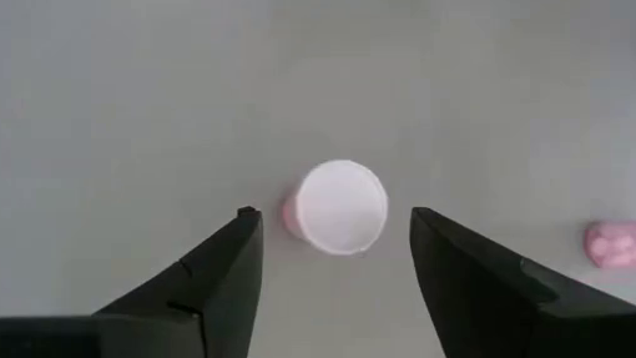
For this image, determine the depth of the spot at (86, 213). 6.1 in
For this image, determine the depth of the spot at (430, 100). 7.4 in
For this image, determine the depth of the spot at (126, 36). 6.5 in
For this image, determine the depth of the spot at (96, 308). 5.9 in
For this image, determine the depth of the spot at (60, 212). 6.0 in
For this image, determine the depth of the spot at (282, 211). 6.6 in
